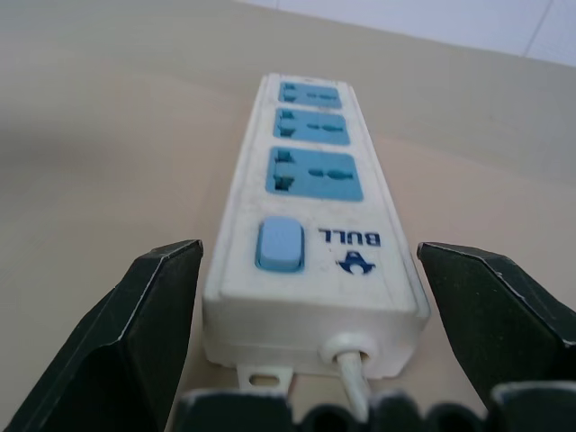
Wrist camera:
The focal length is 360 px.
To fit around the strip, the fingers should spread 58 millimeters.
